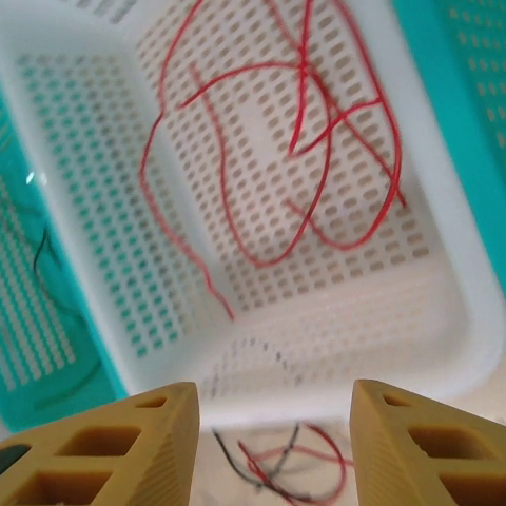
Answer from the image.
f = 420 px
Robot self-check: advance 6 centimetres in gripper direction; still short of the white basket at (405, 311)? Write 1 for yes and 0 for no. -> 1
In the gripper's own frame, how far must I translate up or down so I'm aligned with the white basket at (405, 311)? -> 6.7 centimetres down
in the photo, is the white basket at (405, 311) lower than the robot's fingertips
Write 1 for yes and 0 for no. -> 0
